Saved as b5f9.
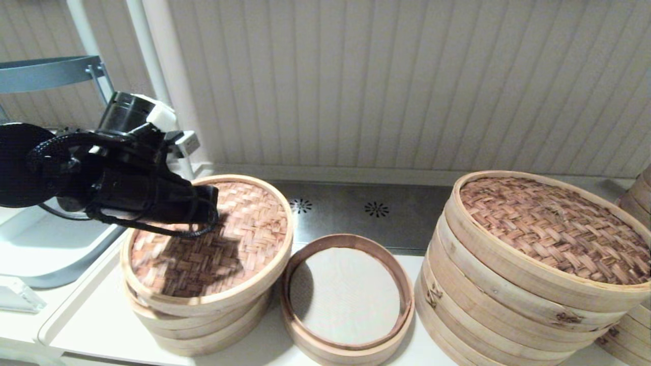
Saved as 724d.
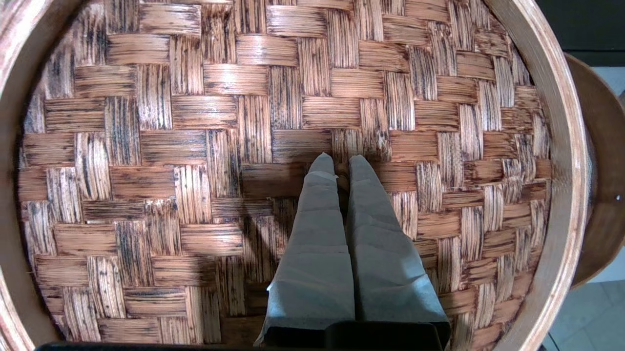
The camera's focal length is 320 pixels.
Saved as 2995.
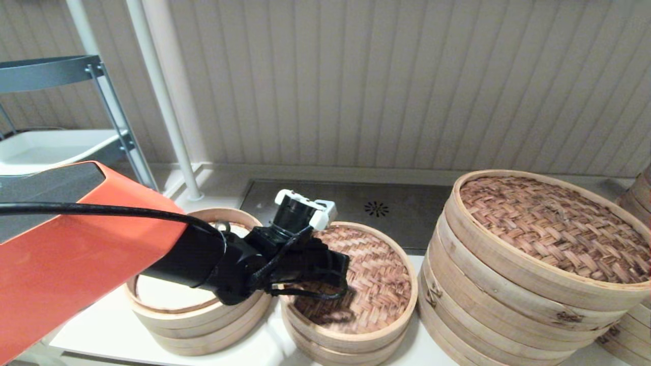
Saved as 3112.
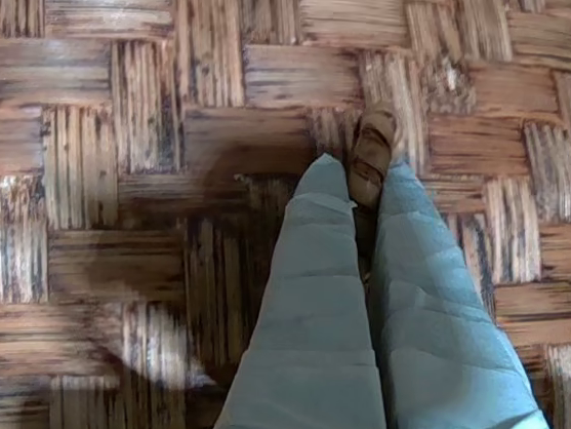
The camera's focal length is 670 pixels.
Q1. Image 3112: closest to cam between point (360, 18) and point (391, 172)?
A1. Point (391, 172)

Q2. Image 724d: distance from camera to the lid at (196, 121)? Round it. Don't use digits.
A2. Fourteen centimetres

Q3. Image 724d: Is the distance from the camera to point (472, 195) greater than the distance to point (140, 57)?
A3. Yep

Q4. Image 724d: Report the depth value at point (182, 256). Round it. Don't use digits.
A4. Fourteen centimetres

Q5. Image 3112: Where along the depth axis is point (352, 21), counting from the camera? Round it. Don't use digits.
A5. Fifteen centimetres

